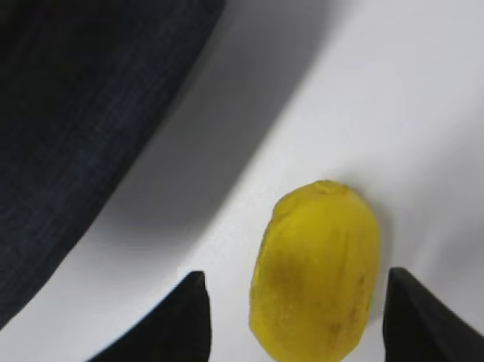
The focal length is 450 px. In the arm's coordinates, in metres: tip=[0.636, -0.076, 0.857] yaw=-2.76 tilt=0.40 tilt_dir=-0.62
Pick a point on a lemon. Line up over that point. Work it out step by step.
Lemon: at (314, 272)
Going straight down, the gripper lands at: (312, 272)
Error right in the image ≈ 0.001 m
Error up in the image ≈ 0.000 m
Image right, in the arm's axes = (cos(yaw), sin(yaw)) = (cos(-2.76), sin(-2.76)) = (-0.928, -0.372)
Image up, in the arm's axes = (-sin(yaw), cos(yaw)) = (0.372, -0.928)
Move = error right × image right + error up × image up = 0.001 × (-0.928, -0.372) + 0.000 × (0.372, -0.928) = (-0.001, 0.000) m
New position = tip + move = (0.636, -0.076) + (-0.001, 0.000) = (0.635, -0.076) m
Distance to move = √((-0.001)² + 0.000²) = 0.001 m
Lined up before moving (within 0.02 m)? 0.001 < 0.02, so yes
